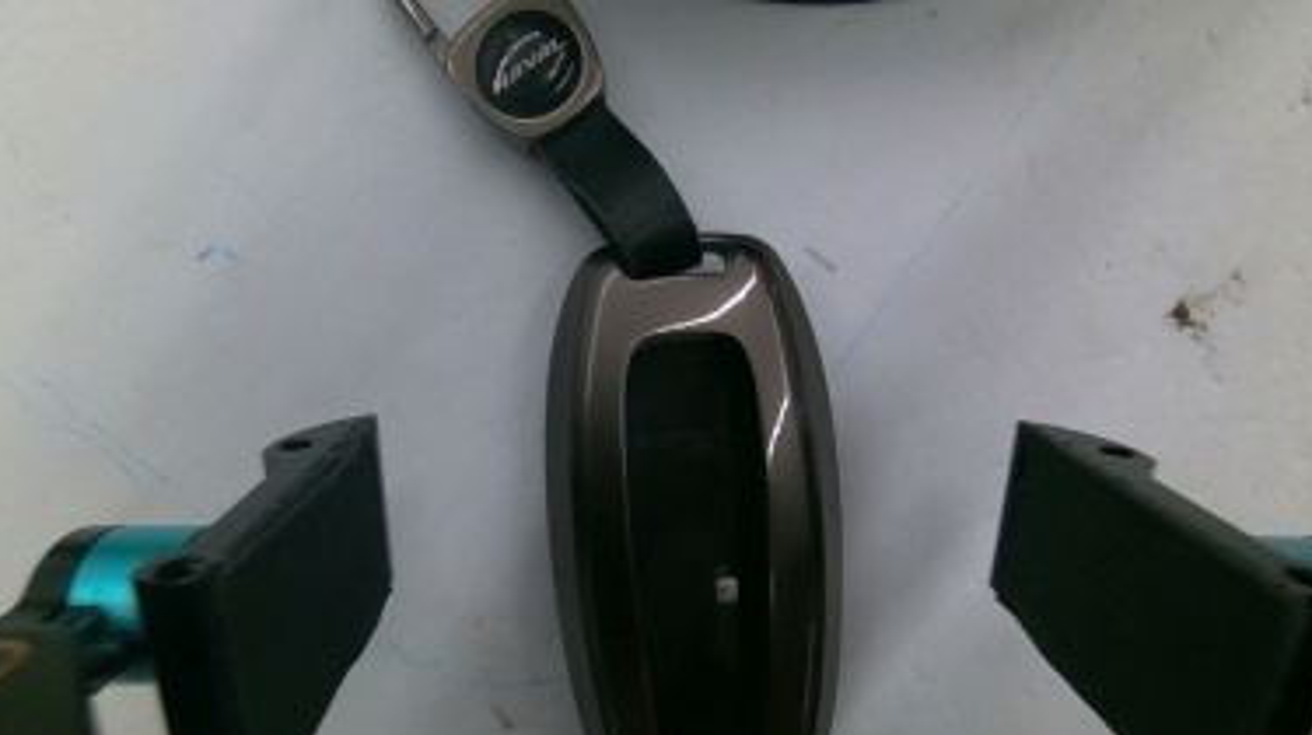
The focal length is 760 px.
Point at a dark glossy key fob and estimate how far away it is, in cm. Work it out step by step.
Pixel: (690, 414)
Opposite edges: (555, 548), (838, 529)
Size in pixels = √((838 − 555)² + (548 − 529)²) = 284 px
Real size ≈ 3.9 cm
Depth = focal length × real size / size in pixels = 760 × 3.9 / 284 = 10.4 cm
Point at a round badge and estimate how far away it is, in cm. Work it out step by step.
Pixel: (530, 61)
Opposite edges: (477, 64), (582, 64)
Size in pixels = 582 − 477 = 105 px
Real size ≈ 1.5 cm
Depth = focal length × real size / size in pixels = 760 × 1.5 / 105 = 10.9 cm
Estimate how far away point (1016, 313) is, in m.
0.12
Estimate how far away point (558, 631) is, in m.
0.12
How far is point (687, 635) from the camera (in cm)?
10.6
